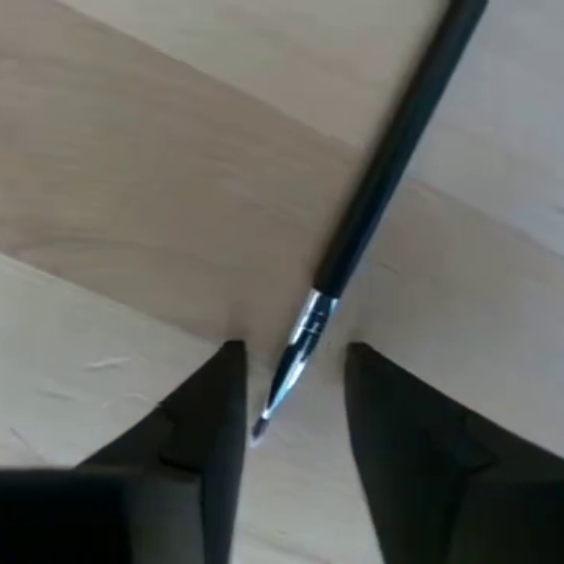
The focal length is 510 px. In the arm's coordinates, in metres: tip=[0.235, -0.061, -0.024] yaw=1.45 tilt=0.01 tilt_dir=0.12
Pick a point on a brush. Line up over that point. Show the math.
Brush: at (383, 187)
Where the gripper would land: (302, 366)
Error right in the picture ≈ 0.011 m
Error up in the picture ≈ 0.041 m
Picture right, in the arm's axes = (cos(yaw), sin(yaw)) = (cos(1.45), sin(1.45)) = (0.121, 0.993)
Picture up, in the arm's axes = (-sin(yaw), cos(yaw)) = (-0.993, 0.121)
Move = error right · picture right + error up · picture up = 0.011 · (0.121, 0.993) + 0.041 · (-0.993, 0.121) = (-0.039, 0.016) m
Goal = tip + move = (0.235, -0.061) + (-0.039, 0.016) = (0.196, -0.045) m
Distance to move = √((-0.039)² + 0.016²) = 0.042 m
Lined up to begin with (within 0.02 m)? 0.042 ≥ 0.02, so no
